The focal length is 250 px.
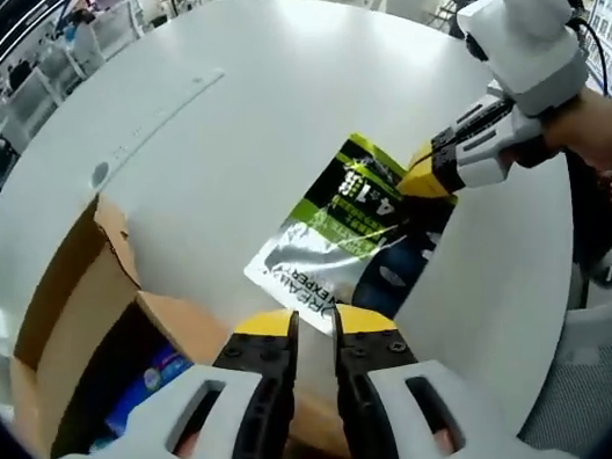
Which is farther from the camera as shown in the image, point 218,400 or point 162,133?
point 162,133

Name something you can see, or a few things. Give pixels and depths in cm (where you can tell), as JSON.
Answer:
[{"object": "brown cardboard shoe box", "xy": [85, 321]}, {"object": "white table", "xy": [230, 118], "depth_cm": 26.6}]

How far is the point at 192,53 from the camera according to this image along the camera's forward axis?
0.361 m

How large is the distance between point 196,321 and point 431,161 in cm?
19.3

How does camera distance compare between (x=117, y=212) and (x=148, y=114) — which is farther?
(x=148, y=114)

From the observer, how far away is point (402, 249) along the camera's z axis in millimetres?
187

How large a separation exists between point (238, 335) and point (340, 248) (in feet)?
0.396

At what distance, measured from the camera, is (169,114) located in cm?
28.2

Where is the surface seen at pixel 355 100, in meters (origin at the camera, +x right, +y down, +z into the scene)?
(0.061, -0.158, 0.268)

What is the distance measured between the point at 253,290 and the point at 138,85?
1.499 ft

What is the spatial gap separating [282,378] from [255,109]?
0.284 meters

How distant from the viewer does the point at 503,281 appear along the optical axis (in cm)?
17.4

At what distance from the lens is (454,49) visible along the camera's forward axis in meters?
0.340

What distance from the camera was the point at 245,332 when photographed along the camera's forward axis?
90mm

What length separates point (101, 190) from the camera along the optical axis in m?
0.238

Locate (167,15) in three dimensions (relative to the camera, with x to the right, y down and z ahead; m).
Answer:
(-2.150, -3.119, 2.168)

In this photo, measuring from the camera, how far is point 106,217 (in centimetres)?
12.7

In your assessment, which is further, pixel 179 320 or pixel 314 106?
pixel 314 106
